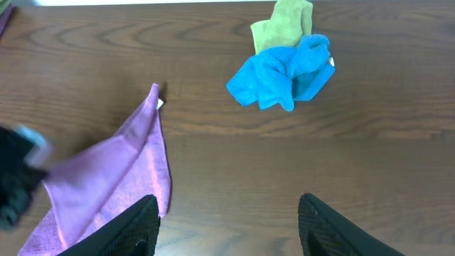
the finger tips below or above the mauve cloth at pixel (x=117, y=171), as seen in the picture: below
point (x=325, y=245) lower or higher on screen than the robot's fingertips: lower
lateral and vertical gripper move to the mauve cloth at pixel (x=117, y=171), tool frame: 21.2 cm left; 19.3 cm down
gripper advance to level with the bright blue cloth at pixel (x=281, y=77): 35.6 cm
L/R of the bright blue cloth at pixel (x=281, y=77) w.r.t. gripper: right
